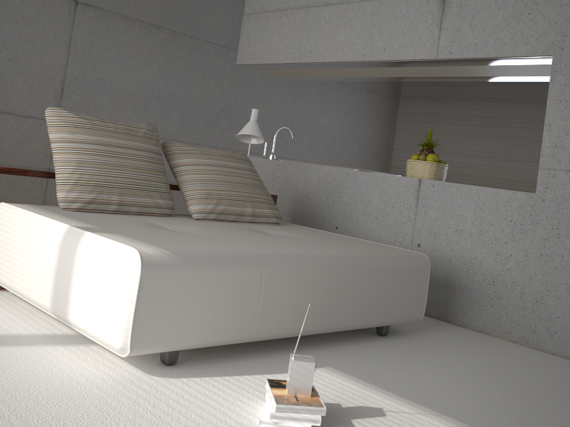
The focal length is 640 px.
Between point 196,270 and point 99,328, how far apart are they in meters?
0.46

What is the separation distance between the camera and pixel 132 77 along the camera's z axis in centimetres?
688

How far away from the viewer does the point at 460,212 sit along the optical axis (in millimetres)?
4697

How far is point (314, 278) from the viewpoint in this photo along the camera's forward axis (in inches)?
133

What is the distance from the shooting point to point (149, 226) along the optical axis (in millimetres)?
3616

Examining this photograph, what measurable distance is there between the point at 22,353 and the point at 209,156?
6.88 ft

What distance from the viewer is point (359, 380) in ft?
10.2

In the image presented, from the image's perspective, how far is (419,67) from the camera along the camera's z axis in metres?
5.34

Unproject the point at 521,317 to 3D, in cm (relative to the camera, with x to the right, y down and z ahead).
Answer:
(159, 70, 433)

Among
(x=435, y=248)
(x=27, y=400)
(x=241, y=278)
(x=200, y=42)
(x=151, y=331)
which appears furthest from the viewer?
(x=200, y=42)

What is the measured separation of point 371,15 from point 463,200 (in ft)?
6.08

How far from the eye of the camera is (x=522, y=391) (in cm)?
328

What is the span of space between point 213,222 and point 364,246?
1.02 metres

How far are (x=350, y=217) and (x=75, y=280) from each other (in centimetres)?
289

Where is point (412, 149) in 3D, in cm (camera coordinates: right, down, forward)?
(200, -100, 994)

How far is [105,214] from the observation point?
3.89 m

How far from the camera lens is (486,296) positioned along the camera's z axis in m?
4.53

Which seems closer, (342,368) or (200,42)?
(342,368)

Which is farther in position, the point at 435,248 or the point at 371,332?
the point at 435,248

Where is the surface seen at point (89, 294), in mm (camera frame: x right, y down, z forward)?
(-850, 349, 2897)

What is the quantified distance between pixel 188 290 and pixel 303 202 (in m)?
3.10

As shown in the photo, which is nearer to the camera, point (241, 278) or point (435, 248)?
point (241, 278)

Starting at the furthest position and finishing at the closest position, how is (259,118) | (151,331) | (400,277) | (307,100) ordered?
(307,100) > (259,118) > (400,277) > (151,331)
